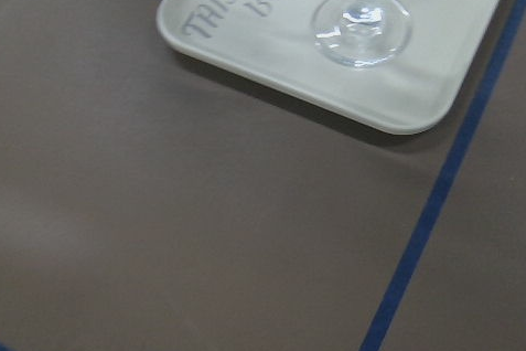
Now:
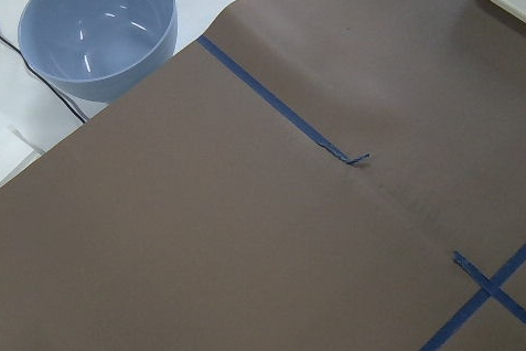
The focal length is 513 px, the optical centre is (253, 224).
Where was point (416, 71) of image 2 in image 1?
[111, 190]
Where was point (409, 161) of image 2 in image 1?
[125, 344]
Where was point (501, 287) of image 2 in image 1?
out of view
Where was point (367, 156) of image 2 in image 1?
out of view
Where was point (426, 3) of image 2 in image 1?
[109, 80]
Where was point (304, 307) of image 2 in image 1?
out of view
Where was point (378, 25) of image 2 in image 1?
[49, 132]
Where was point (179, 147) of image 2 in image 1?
out of view
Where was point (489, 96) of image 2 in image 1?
[217, 202]
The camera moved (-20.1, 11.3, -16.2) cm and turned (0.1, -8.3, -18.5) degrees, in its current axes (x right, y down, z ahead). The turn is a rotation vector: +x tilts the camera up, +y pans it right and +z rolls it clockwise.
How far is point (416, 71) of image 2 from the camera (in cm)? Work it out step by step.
Match in image 1: (111, 190)
Lens distortion: small
Without the rotation = (111, 190) rotated by (-0.1, 8.3, 18.5) degrees = (205, 161)
Shift in x = 205 − 416 = -211 px
Pixels from centre = 205 − 253 = -48 px
Depth = (focal length × move right − pixels from centre × move ahead) ÷ shift = (513 × (-20.1) − (-48) × (-16.2)) ÷ (-211) = (-10311.3 − 777.6) ÷ (-211) = -11088.9 ÷ (-211) = 52.6 cm
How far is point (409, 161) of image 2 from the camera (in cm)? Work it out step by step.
Match in image 1: (125, 344)
Lens distortion: small
Without the rotation = (125, 344) rotated by (-0.1, 8.3, 18.5) degrees = (170, 308)
Shift in x = 170 − 409 = -239 px
Pixels from centre = 170 − 253 = -83 px
Depth = (focal length × move right − pixels from centre × move ahead) ÷ shift = (513 × (-20.1) − (-83) × (-16.2)) ÷ (-239) = (-10311.3 − 1344.6) ÷ (-239) = -11655.9 ÷ (-239) = 48.8 cm
